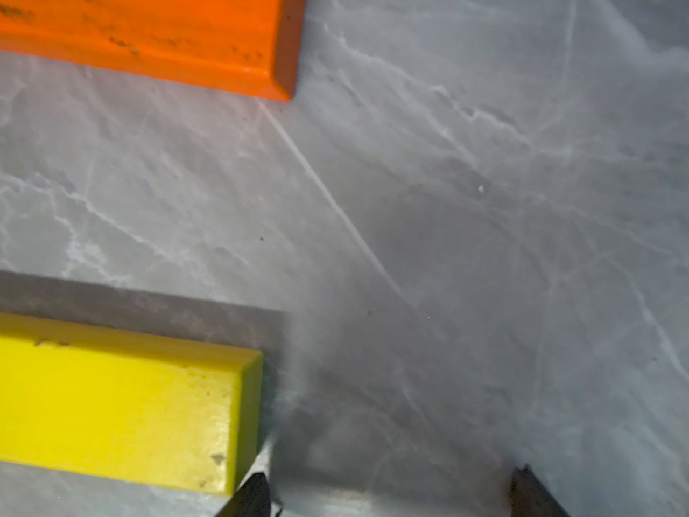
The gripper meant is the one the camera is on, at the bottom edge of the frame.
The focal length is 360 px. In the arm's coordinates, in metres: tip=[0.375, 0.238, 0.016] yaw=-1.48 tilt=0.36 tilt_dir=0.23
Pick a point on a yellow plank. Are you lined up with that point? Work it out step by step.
Yellow plank: at (65, 395)
Spot straight below the gripper: (395, 479)
Error right in the picture ≈ -0.080 m
Error up in the picture ≈ 0.026 m
Picture right, in the arm's axes = (cos(yaw), sin(yaw)) = (cos(-1.48), sin(-1.48)) = (0.091, -0.996)
Picture up, in the arm's axes = (-sin(yaw), cos(yaw)) = (0.996, 0.091)
Move = error right × picture right + error up × picture up = -0.080 × (0.091, -0.996) + 0.026 × (0.996, 0.091) = (0.019, 0.082) m
New position = tip + move = (0.375, 0.238) + (0.019, 0.082) = (0.394, 0.320) m
Distance to move = √(0.019² + 0.082²) = 0.084 m
Lined up (within 0.02 m)? 0.084 ≥ 0.02, so no
